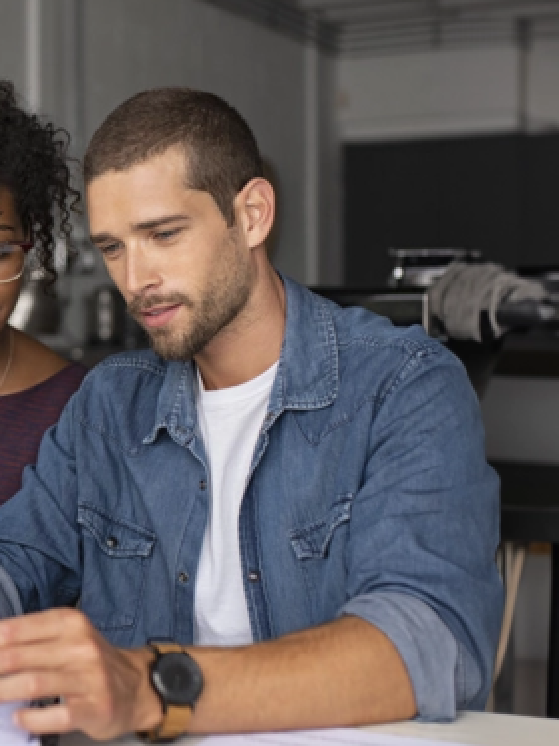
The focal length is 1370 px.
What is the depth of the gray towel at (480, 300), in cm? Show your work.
Edges: (426, 296), (546, 296)
True size ~ 17.8 cm
Size in pixels = 546 - 426 = 120 px
Distance from the camera = focal length * true size / size in pixels = 1370 * 17.8 / 120 = 203.2 cm
